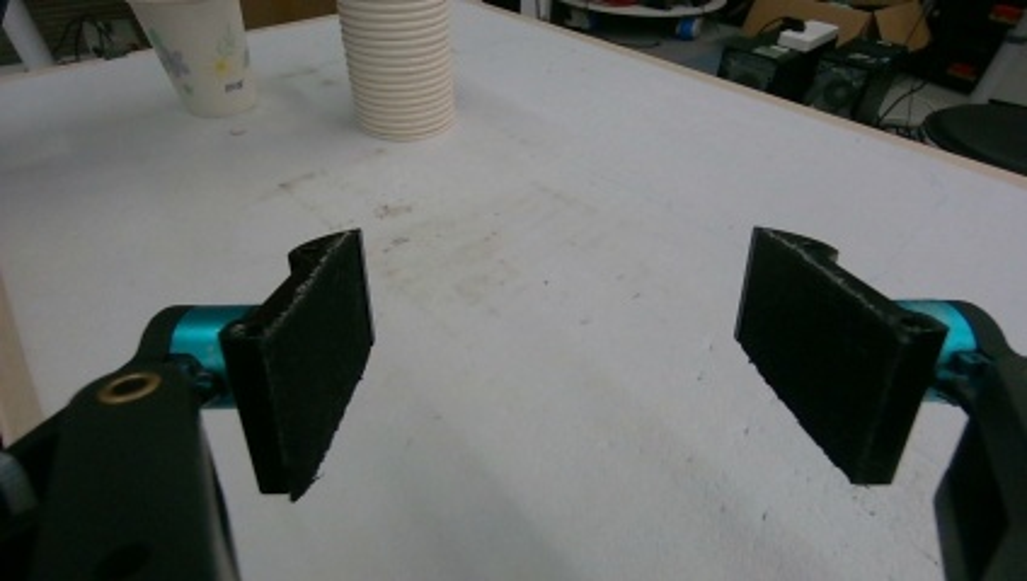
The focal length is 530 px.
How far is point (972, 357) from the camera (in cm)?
7.6
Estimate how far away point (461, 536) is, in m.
0.17
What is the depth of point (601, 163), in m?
0.35
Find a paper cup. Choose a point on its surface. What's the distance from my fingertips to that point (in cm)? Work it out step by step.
Where the fingertips would meet: at (554, 330), depth ≈ 11.2 cm
Paper cup: at (194, 30), depth ≈ 35.2 cm
Ahead = object depth - fingertip depth = 35.2 - 11.2 = 24.0 cm
Right of the fingertips ≈ -22.3 cm
Down from the fingertips ≈ -18.5 cm
Straight-line distance = √(ahead² + right² + down²) = √(24.0² + (-22.3)² + (-18.5)²) = 37.6 cm
